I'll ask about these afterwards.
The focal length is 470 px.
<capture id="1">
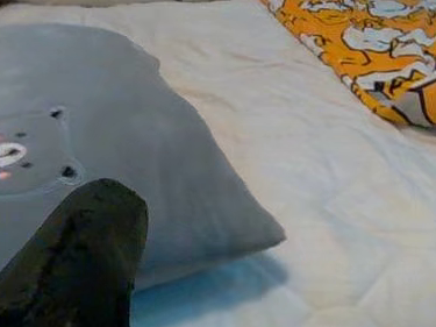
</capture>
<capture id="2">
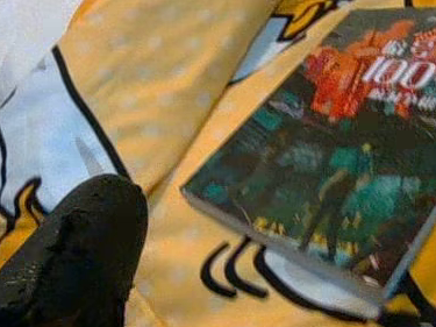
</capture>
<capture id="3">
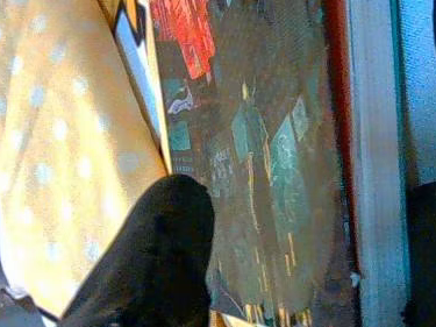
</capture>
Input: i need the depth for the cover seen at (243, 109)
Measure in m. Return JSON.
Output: {"estimate_m": 0.141}
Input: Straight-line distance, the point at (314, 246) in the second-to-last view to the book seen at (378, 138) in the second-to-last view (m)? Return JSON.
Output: {"estimate_m": 0.076}
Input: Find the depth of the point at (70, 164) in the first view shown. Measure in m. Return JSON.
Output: {"estimate_m": 0.323}
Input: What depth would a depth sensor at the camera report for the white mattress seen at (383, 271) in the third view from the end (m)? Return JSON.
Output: {"estimate_m": 0.395}
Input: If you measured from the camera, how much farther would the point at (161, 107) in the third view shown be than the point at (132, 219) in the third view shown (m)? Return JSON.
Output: {"estimate_m": 0.145}
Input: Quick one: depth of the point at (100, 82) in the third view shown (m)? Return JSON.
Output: {"estimate_m": 0.271}
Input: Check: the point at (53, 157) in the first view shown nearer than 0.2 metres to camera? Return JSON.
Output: {"estimate": false}
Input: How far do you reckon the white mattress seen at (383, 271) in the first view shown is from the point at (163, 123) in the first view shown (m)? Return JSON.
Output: {"estimate_m": 0.223}
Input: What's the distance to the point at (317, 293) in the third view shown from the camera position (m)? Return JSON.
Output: {"estimate_m": 0.104}
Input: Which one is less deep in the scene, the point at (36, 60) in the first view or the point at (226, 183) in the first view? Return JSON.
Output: {"estimate": "point at (226, 183) in the first view"}
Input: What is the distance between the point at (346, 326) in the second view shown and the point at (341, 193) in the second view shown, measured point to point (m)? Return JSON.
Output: {"estimate_m": 0.067}
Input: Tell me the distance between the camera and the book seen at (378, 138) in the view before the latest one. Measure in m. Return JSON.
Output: {"estimate_m": 0.257}
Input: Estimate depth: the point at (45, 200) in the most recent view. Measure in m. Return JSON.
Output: {"estimate_m": 0.278}
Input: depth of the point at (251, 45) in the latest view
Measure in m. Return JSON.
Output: {"estimate_m": 0.126}
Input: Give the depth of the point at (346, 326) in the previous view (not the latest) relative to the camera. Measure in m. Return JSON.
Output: {"estimate_m": 0.208}
